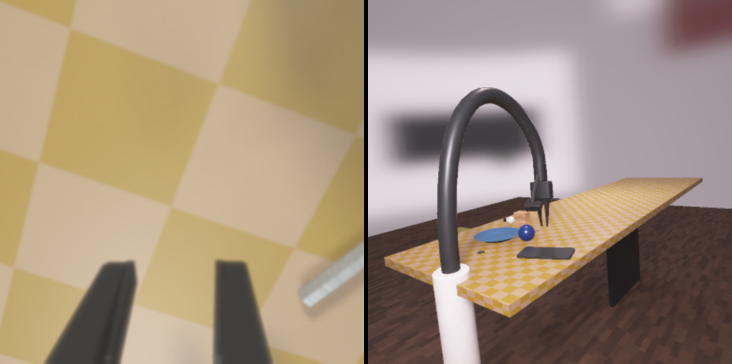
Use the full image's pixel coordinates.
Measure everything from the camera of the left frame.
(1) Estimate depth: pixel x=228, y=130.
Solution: 0.104m.
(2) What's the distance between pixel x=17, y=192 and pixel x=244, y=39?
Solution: 0.060m.
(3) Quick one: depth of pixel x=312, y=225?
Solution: 0.113m.
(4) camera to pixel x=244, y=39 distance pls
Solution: 0.096m.
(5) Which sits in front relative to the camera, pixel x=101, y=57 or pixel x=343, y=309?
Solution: Pixel x=101, y=57.
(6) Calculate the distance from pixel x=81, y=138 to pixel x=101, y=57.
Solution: 0.018m.
